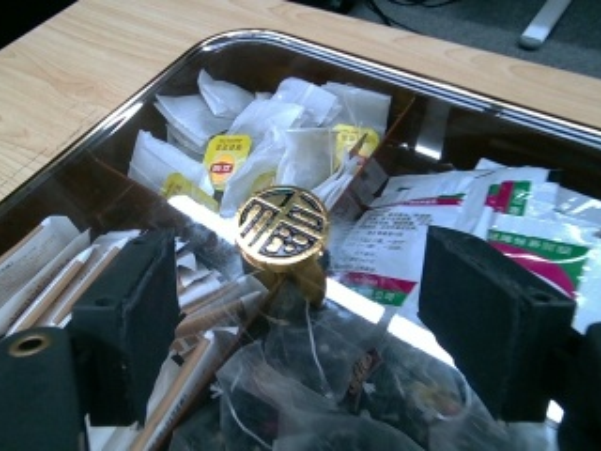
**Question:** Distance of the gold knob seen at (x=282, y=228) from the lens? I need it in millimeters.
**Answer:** Looks like 137 mm.

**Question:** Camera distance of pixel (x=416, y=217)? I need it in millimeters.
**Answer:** I'd estimate 193 mm.

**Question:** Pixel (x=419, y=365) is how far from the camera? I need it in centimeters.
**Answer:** That's 13.9 cm.

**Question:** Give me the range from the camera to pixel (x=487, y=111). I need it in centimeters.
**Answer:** 20.7 cm from the camera.

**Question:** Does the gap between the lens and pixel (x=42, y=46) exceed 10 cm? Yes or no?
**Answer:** Yes.

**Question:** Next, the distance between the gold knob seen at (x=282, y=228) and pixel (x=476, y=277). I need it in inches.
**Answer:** Just about 2.7 in.

